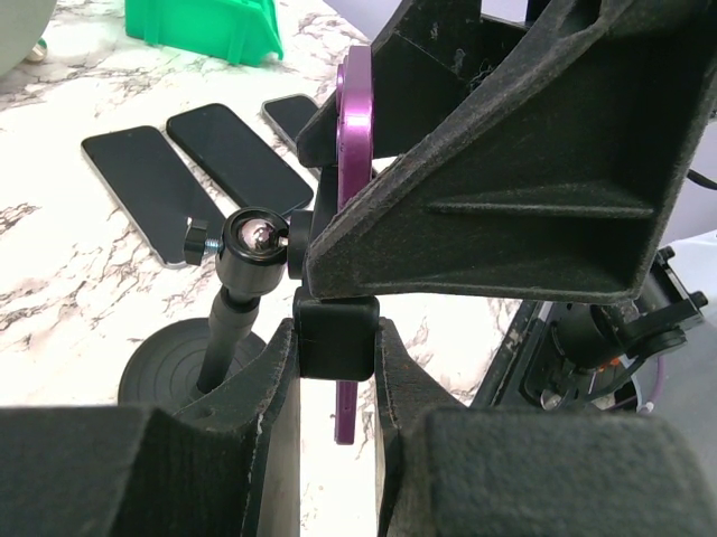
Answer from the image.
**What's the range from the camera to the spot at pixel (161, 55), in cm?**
About 48.7 cm from the camera.

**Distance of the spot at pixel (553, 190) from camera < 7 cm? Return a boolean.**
false

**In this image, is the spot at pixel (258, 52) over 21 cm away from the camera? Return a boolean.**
true

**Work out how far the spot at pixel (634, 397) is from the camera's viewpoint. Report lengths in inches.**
Close to 19.5 in.

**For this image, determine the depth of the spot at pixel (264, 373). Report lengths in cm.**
The camera is 9.7 cm from the spot at pixel (264, 373).

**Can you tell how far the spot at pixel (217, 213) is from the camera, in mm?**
Roughly 394 mm from the viewpoint.

